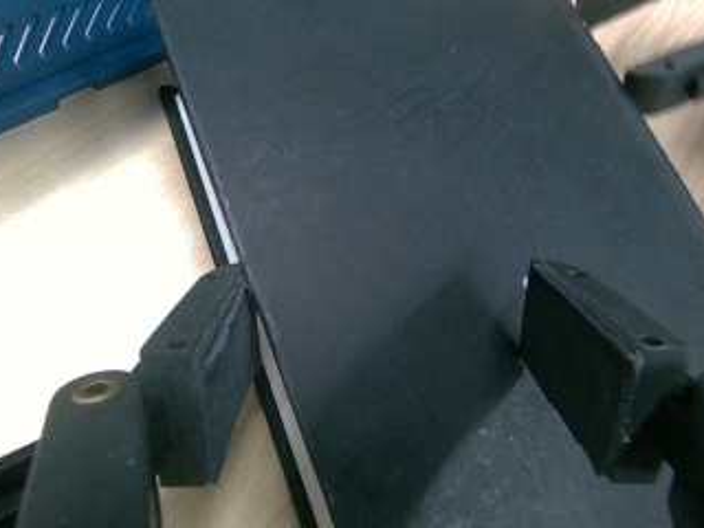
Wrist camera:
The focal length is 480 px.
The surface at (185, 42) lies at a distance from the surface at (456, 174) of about 70mm.
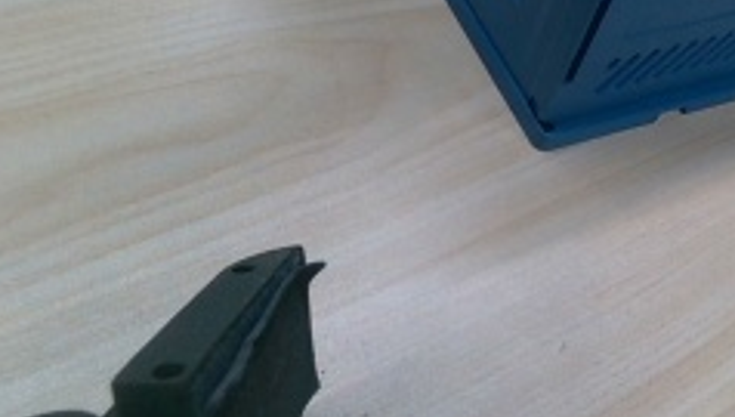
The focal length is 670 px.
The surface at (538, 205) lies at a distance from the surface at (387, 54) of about 59mm.
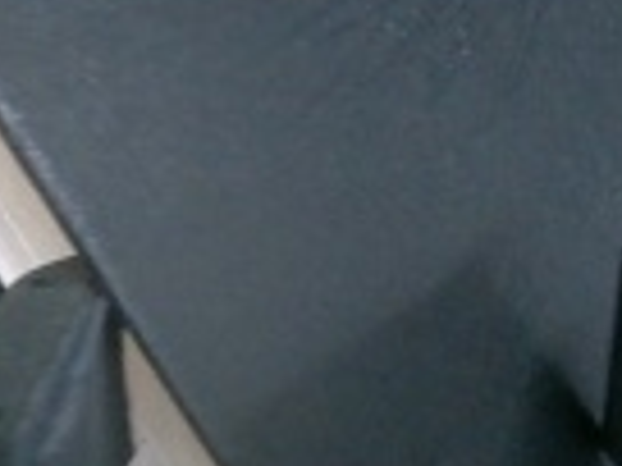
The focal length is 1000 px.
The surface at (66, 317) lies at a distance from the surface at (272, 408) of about 20mm.
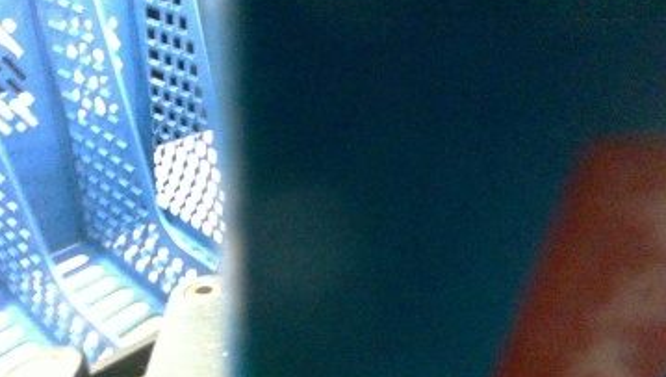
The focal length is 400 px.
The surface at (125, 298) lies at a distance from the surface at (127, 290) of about 8mm.
